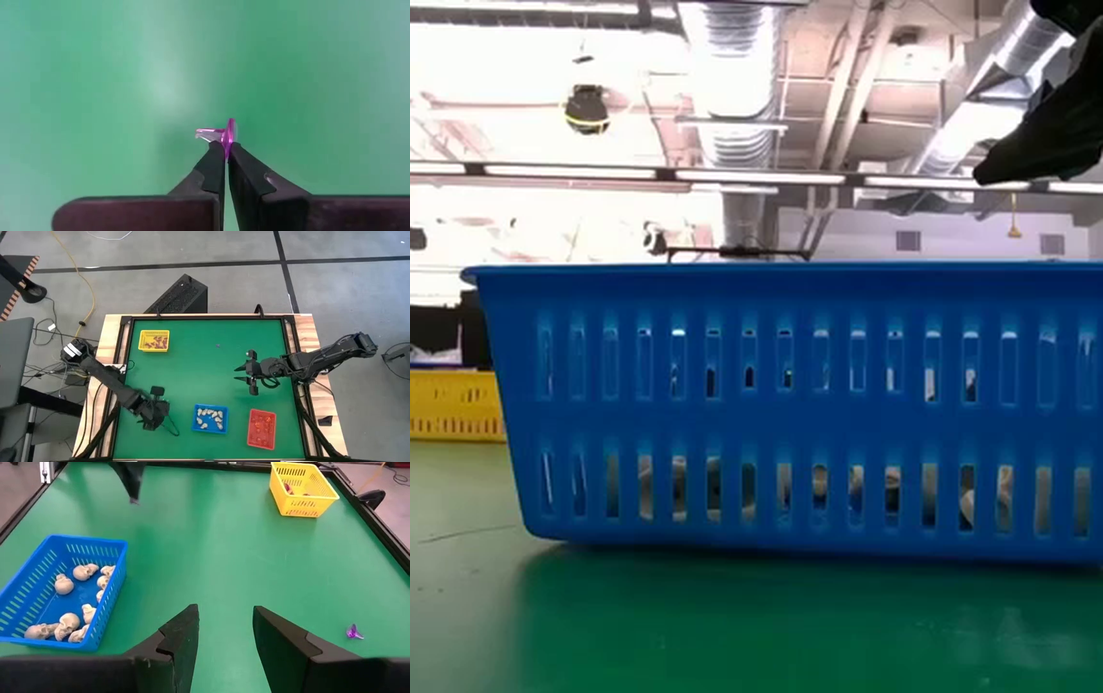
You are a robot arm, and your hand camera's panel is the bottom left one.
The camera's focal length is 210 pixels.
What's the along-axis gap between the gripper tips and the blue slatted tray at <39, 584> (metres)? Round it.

0.15 m

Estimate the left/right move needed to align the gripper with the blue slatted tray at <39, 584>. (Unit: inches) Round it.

9 in left

